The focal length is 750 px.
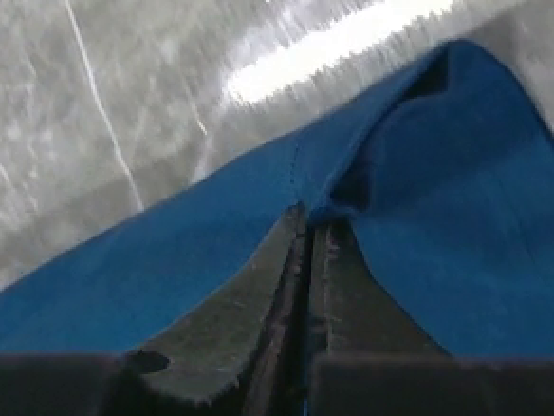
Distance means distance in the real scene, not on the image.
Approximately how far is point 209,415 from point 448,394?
0.017m

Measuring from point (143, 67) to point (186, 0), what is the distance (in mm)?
34

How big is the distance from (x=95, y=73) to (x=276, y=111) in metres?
0.080

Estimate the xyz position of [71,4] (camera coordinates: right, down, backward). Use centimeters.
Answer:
(-7.6, -7.5, -27.7)

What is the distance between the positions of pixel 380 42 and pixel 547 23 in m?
0.050

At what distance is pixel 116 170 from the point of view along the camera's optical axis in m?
0.300

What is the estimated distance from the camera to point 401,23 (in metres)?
0.210

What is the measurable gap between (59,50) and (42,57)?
0.011m

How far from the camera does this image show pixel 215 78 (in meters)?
0.255

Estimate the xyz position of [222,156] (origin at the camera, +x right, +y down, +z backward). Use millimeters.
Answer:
(-19, -19, -268)

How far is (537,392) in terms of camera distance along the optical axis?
0.108ft

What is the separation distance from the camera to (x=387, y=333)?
3.36 inches

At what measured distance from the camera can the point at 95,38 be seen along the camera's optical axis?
0.912 feet

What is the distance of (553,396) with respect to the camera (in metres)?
0.033

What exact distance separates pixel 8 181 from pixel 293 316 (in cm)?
27.5

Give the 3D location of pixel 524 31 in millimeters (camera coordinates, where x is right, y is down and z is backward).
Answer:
(66, -47, -192)

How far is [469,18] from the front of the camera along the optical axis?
0.199 m

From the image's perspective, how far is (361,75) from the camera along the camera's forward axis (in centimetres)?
22.4
